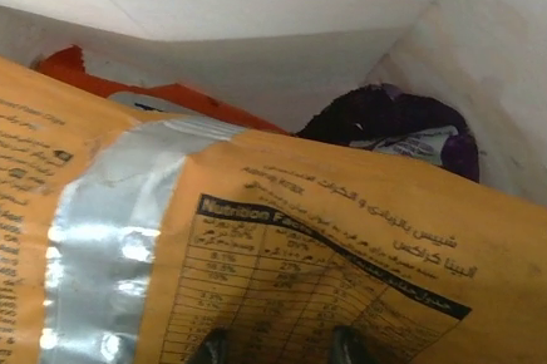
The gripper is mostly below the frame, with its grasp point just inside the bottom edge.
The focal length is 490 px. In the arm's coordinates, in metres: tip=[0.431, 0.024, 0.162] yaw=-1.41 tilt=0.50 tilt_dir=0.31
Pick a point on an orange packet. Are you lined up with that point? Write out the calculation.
Orange packet: at (390, 251)
Going straight down, the gripper lands at: (280, 354)
Offset right in the picture: about 0.020 m
Offset up in the picture: about 0.021 m
Picture right, in the arm's axes = (cos(yaw), sin(yaw)) = (cos(-1.41), sin(-1.41)) = (0.160, -0.987)
Picture up, in the arm's axes = (-sin(yaw), cos(yaw)) = (0.987, 0.160)
Move = offset right * picture right + offset up * picture up = 0.020 * (0.160, -0.987) + 0.021 * (0.987, 0.160) = (0.024, -0.016) m
Target = tip + move = (0.431, 0.024) + (0.024, -0.016) = (0.455, 0.008) m
Length of the move = sqrt(0.024^2 + (-0.016)^2) = 0.029 m
Lined up (within 0.02 m)? 0.029 >= 0.02, so no
